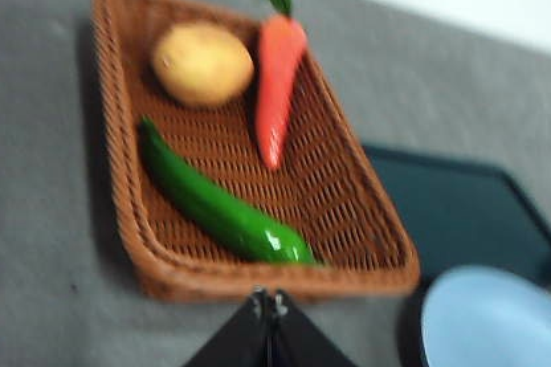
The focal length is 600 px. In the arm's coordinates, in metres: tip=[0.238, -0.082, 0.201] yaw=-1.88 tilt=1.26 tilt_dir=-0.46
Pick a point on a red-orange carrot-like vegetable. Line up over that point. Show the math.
Red-orange carrot-like vegetable: at (276, 84)
Going straight down, the gripper lands: below the image
Gap right in the image ~ 0.064 m
Gap up in the image ~ 0.345 m
Image right, in the arm's axes = (cos(yaw), sin(yaw)) = (cos(-1.88), sin(-1.88)) = (-0.304, -0.953)
Image up, in the arm's axes = (-sin(yaw), cos(yaw)) = (0.953, -0.304)
Move = gap right * image right + gap up * image up = 0.064 * (-0.304, -0.953) + 0.345 * (0.953, -0.304) = (0.309, -0.166) m
Goal = tip + move = (0.238, -0.082) + (0.309, -0.166) = (0.547, -0.248) m
Distance to move = sqrt(0.309**2 + (-0.166)**2) = 0.351 m
Already lined up (within 0.02 m)? 0.351 >= 0.02, so no
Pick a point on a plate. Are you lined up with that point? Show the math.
Plate: at (525, 362)
Going straight down, the gripper lands: below the image
Gap right in the image ~ 0.298 m
Gap up in the image ~ 0.182 m
Image right, in the arm's axes = (cos(yaw), sin(yaw)) = (cos(-1.88), sin(-1.88)) = (-0.304, -0.953)
Image up, in the arm's axes = (-sin(yaw), cos(yaw)) = (0.953, -0.304)
Move = gap right * image right + gap up * image up = 0.298 * (-0.304, -0.953) + 0.182 * (0.953, -0.304) = (0.083, -0.339) m
Goal = tip + move = (0.238, -0.082) + (0.083, -0.339) = (0.321, -0.421) m
Distance to move = sqrt(0.083**2 + (-0.339)**2) = 0.349 m
Lined up (within 0.02 m)? 0.349 >= 0.02, so no
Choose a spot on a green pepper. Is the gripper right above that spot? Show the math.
Green pepper: at (221, 209)
Going straight down, the gripper lands: below the image
Gap right in the image ~ 0.032 m
Gap up in the image ~ 0.195 m
Image right, in the arm's axes = (cos(yaw), sin(yaw)) = (cos(-1.88), sin(-1.88)) = (-0.304, -0.953)
Image up, in the arm's axes = (-sin(yaw), cos(yaw)) = (0.953, -0.304)
Move = gap right * image right + gap up * image up = 0.032 * (-0.304, -0.953) + 0.195 * (0.953, -0.304) = (0.176, -0.090) m
Goal = tip + move = (0.238, -0.082) + (0.176, -0.090) = (0.414, -0.172) m
Distance to move = sqrt(0.176**2 + (-0.090)**2) = 0.198 m
Lined up (within 0.02 m)? 0.198 >= 0.02, so no
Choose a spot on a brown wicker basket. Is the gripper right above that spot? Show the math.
Brown wicker basket: at (121, 203)
Going straight down, the gripper lands: below the image
Gap right in the image ~ -0.029 m
Gap up in the image ~ 0.151 m
Image right, in the arm's axes = (cos(yaw), sin(yaw)) = (cos(-1.88), sin(-1.88)) = (-0.304, -0.953)
Image up, in the arm's axes = (-sin(yaw), cos(yaw)) = (0.953, -0.304)
Move = gap right * image right + gap up * image up = -0.029 * (-0.304, -0.953) + 0.151 * (0.953, -0.304) = (0.153, -0.018) m
Goal = tip + move = (0.238, -0.082) + (0.153, -0.018) = (0.391, -0.100) m
Distance to move = sqrt(0.153**2 + (-0.018)**2) = 0.154 m
Lined up (within 0.02 m)? 0.154 >= 0.02, so no
